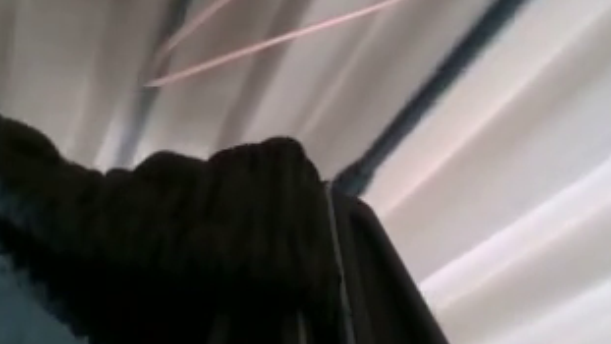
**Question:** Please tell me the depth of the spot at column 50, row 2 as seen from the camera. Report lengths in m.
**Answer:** It's about 1.062 m away.

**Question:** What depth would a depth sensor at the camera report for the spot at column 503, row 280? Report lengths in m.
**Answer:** About 1.056 m from the camera.

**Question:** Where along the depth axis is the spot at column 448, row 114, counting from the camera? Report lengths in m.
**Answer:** I'd estimate 0.910 m.

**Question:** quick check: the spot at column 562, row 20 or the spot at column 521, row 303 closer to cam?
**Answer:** I'd say the spot at column 562, row 20.

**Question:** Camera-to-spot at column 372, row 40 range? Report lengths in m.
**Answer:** Approximately 0.904 m.

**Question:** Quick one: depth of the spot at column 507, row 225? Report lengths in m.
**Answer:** About 0.920 m.

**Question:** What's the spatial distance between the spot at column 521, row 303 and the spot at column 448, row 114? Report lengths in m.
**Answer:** Somewhere around 0.346 m.

